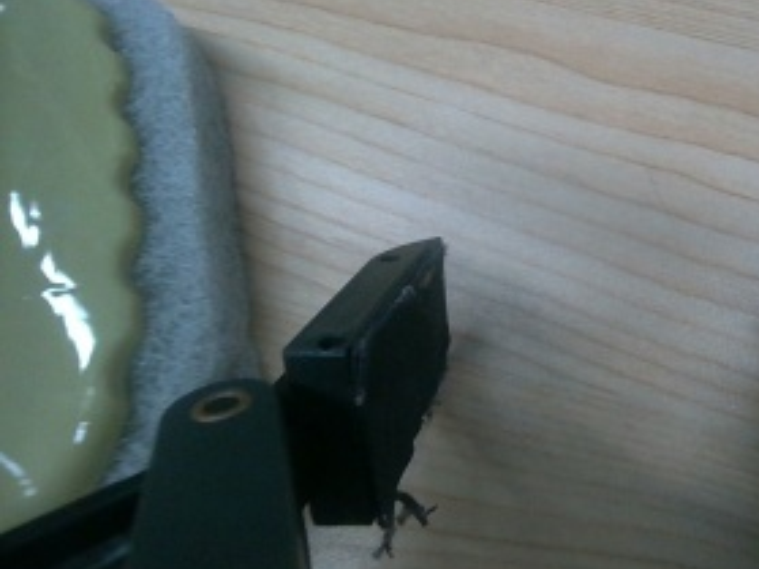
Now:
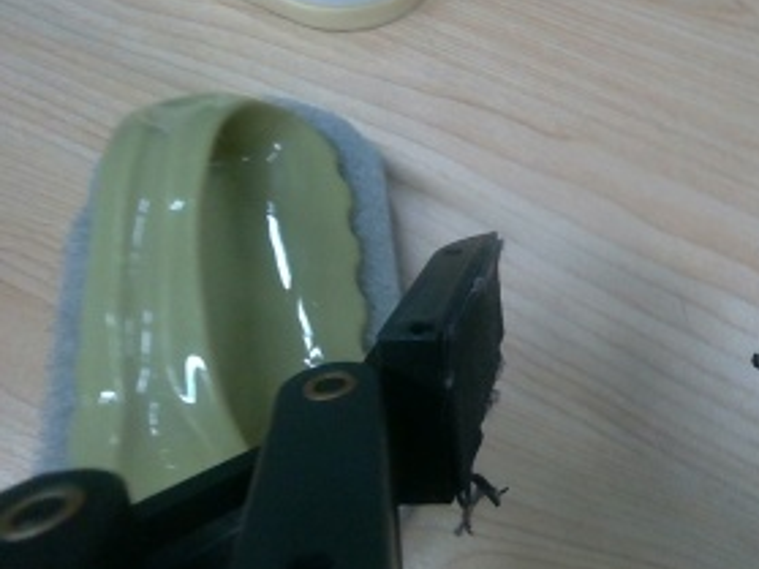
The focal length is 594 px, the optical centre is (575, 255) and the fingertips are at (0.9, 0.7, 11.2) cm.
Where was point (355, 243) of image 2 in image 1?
[127, 134]
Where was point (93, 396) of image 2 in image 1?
out of view
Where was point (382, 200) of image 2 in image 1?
[177, 74]
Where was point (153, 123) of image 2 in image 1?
out of view
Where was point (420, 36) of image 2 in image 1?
out of view
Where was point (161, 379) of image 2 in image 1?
out of view
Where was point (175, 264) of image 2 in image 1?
out of view
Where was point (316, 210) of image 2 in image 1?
[59, 91]
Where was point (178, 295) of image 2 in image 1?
out of view
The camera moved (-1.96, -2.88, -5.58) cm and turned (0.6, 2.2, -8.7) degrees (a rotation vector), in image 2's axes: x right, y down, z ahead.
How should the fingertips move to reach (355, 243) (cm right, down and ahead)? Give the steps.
Same point in image 1: (127, 134)
Lens distortion: small
Without the rotation = (127, 134) rotated by (-0.6, -2.2, 8.7) degrees = (115, 67)
Disparity in x = 115 - 355 = -240 px
Pixels from centre = 115 - 575 = -460 px
Depth = (focal length * move right - pixels from centre * move ahead) / disparity = (594 * (-1.96) - (-460) * (-5.58)) / (-240) = (-1164.24 - 2566.8) / (-240) = -3731.04 / (-240) = 15.5 cm
Right of the camera = (x - centre x) * depth / focal length = (355 - 575) * 15.5 / 594 = -5.7 cm
Down from the camera = (y - centre y) * depth / focal length = (243 - 255) * 15.5 / 594 = -0.3 cm
From the fingertips = (right, down, depth) - fingertips = (-5.7, -0.3, 15.5) - (0.9, 0.7, 11.2) = (-6.6, -1.0, 4.3) cm
Between the fingers? no
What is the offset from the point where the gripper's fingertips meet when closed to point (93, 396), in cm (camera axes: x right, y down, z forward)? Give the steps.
Same point in image 1: out of view, so can't triangulate
Estimated depth ~ 12.1 cm
Right of the camera = (x - centre x) * depth / focal length = (93 - 575) * 12.1 / 594 = -9.8 cm
Down from the camera = (y - centre y) * depth / focal length = (396 - 255) * 12.1 / 594 = 2.9 cm
From the fingertips = (right, down, depth) - fingertips = (-9.8, 2.9, 12.1) - (0.9, 0.7, 11.2) = (-10.7, 2.2, 0.9) cm
Between the fingers? no
